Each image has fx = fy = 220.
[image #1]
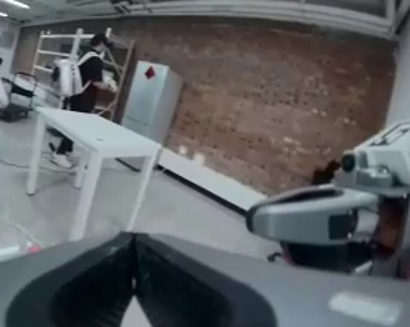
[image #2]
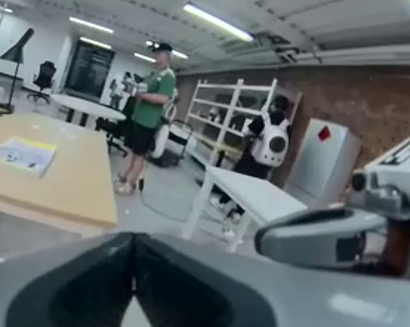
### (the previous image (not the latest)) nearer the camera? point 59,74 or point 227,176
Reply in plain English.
Point 59,74 is the nearer one.

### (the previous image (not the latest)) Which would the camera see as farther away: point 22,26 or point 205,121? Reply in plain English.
Looks like point 22,26.

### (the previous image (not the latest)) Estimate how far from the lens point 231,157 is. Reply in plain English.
About 3.05 metres from the camera.

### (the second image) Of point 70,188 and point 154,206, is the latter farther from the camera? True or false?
True.

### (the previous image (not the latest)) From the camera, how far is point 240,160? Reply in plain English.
Point 240,160 sits about 3.01 metres away.

